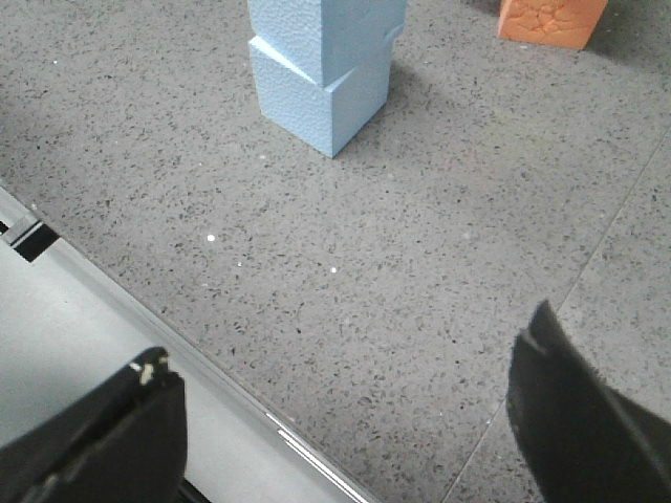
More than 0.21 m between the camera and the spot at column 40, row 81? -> Yes
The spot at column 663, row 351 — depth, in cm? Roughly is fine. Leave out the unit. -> 27
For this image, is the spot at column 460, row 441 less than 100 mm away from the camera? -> No
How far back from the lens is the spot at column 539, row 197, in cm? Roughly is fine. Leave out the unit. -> 31
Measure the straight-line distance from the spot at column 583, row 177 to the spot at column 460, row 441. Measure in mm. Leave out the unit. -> 177
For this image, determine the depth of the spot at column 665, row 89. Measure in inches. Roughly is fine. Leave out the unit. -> 14
